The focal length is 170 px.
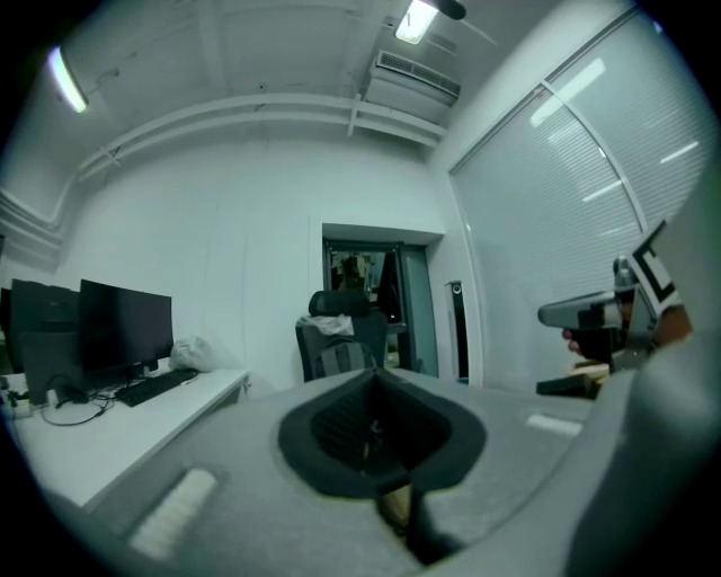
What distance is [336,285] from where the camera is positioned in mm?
1581

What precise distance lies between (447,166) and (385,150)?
0.693 metres

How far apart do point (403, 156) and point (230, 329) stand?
7.600ft

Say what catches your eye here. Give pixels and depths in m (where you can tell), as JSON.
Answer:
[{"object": "dark doorway", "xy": [366, 287]}, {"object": "chair", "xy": [329, 305], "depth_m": 0.956}]

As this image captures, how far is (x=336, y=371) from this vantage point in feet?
2.334

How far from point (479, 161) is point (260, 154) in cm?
190.7

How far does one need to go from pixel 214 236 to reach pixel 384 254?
1.571m

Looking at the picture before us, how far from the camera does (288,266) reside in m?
1.109

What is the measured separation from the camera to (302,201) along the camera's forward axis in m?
1.204

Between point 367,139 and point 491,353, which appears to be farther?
point 367,139

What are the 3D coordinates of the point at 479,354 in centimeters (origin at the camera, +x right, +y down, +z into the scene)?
(92.0, 54.4, 116.6)

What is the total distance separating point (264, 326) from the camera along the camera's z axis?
1010 mm

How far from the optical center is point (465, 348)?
0.856 meters

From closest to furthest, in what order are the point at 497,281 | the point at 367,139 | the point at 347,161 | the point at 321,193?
the point at 497,281 → the point at 321,193 → the point at 347,161 → the point at 367,139

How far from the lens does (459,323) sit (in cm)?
88.2

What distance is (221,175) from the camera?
104.8 centimetres

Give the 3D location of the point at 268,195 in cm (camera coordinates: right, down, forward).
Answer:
(-75.7, -72.1, 113.8)

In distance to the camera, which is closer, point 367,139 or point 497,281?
point 497,281
